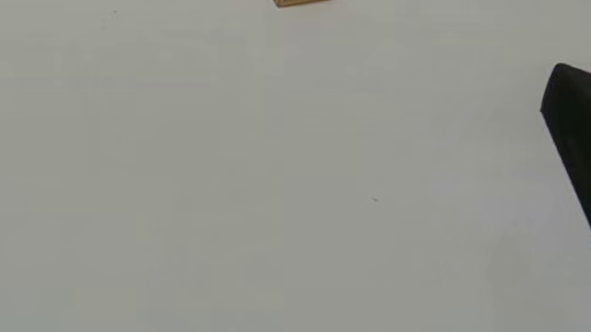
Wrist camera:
- Which is the closer of the two, the point at (430, 63) or the point at (577, 289)?
- the point at (577, 289)
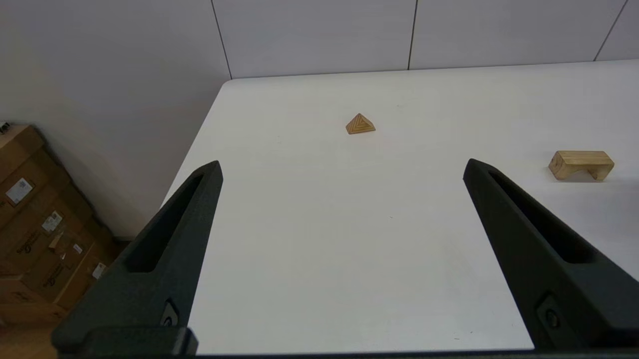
- Which is the closer of the two, the point at (544, 265) or the point at (285, 39)?
- the point at (544, 265)
